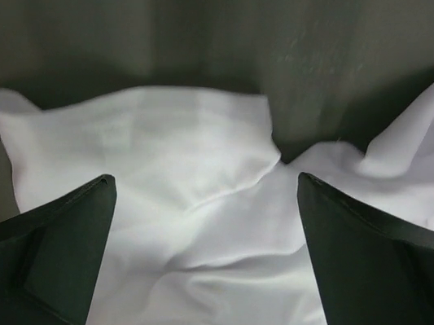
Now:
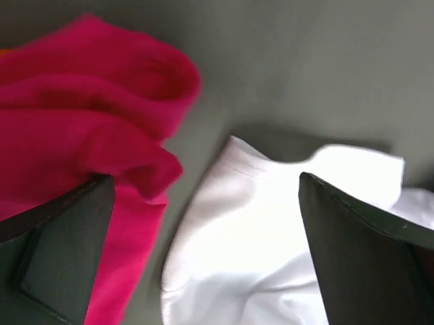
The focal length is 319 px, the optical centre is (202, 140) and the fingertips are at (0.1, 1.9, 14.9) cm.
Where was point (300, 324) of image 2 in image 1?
[216, 311]
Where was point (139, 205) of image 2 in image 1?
out of view
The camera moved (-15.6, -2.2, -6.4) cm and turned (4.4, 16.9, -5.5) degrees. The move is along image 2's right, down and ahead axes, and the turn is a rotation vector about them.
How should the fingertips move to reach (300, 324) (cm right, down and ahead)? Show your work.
Match in image 1: (216, 311)
Lens distortion: small
Corrected for the turn = (216, 311) rotated by (-4.4, -16.9, 5.5) degrees = (99, 348)
Disparity in x = 99 - 300 = -201 px
Pixels from centre = 99 - 202 = -103 px
Depth = (focal length · move right - pixels from centre · move ahead) / disparity = (319 · (-15.6) - (-103) · (-6.4)) / (-201) = (-4976.4 - 659.2) / (-201) = -5635.6 / (-201) = 28.0 cm
Right of the camera ≈ 8.7 cm
Down from the camera ≈ 16.3 cm
From the fingertips = (right, down, depth) - fingertips = (8.7, 16.3, 28.0) - (0.1, 1.9, 14.9) = (8.6, 14.4, 13.1) cm
If I closed now, would that point be between the fingertips? no
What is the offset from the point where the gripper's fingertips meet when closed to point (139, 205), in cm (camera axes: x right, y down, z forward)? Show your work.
Match in image 1: out of view, so can't triangulate
Depth ≈ 16.2 cm
Right of the camera = (x - centre x) · depth / focal length = (139 - 202) · 16.2 / 319 = -3.2 cm
Down from the camera = (y - centre y) · depth / focal length = (205 - 140) · 16.2 / 319 = 3.3 cm
From the fingertips = (right, down, depth) - fingertips = (-3.2, 3.3, 16.2) - (0.1, 1.9, 14.9) = (-3.3, 1.4, 1.3) cm
If I closed now, would that point be between the fingertips? no
